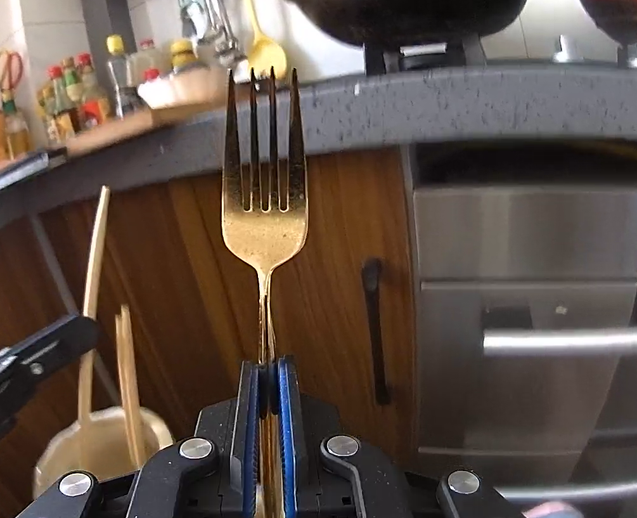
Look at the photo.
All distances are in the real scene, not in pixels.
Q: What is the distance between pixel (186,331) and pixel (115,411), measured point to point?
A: 9.7 inches
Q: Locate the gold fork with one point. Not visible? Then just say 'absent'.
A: (265,212)
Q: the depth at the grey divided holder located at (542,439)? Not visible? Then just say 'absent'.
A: absent
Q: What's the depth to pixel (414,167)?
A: 11.1 inches
